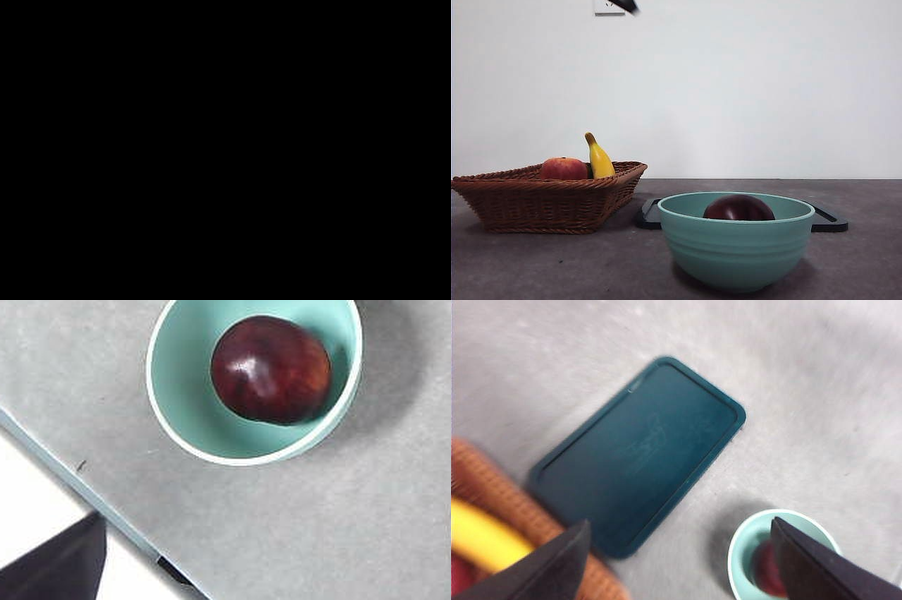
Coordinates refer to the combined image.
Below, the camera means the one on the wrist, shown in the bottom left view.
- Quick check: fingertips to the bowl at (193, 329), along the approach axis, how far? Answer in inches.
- To be level with the bowl at (193, 329), the gripper must still advance 9.4 in.
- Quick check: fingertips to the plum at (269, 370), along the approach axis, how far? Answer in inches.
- To be level with the plum at (269, 370), the gripper must still advance 7.5 in.
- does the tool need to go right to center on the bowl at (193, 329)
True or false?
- False.
